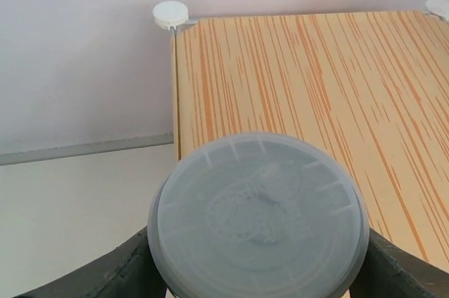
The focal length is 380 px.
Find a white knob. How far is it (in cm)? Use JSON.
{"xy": [170, 14], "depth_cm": 39.1}
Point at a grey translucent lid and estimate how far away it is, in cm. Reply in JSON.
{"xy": [257, 223], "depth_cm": 11.0}
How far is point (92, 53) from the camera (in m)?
0.54
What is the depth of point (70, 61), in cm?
54.0
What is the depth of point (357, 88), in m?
0.35
